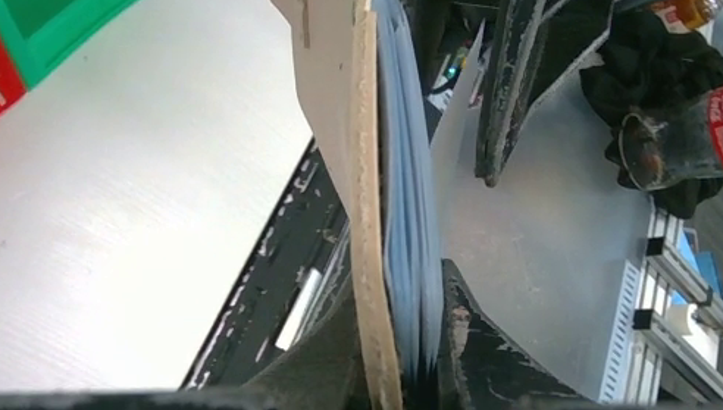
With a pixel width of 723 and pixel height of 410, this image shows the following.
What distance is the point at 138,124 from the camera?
1.515ft

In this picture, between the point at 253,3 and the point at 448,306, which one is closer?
the point at 448,306

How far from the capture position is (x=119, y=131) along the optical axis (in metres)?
0.453

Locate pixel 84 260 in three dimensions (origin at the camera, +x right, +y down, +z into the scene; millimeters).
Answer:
(-178, 36, 427)

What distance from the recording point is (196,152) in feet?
1.586

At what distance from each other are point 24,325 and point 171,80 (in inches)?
7.61

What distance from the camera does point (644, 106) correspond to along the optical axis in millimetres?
821

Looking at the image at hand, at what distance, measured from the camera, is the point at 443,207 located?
0.626m

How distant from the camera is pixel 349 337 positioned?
0.096 meters

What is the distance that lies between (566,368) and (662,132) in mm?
333

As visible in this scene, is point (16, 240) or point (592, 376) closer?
point (16, 240)

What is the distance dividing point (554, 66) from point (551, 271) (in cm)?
58.8

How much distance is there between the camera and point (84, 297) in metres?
0.423

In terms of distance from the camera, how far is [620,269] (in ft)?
2.654

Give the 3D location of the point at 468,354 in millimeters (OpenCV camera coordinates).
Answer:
(15, 21, 89)

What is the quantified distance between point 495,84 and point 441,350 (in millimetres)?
64

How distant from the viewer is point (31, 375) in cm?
39.9

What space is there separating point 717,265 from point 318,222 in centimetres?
290.8

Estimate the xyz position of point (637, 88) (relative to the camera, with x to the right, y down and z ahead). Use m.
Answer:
(0.363, -0.153, 0.805)

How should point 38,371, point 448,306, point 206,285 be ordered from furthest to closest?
point 206,285 → point 38,371 → point 448,306

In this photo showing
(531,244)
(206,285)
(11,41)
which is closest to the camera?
(11,41)

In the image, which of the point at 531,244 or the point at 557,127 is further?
the point at 557,127

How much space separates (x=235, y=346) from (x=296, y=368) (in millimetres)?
409
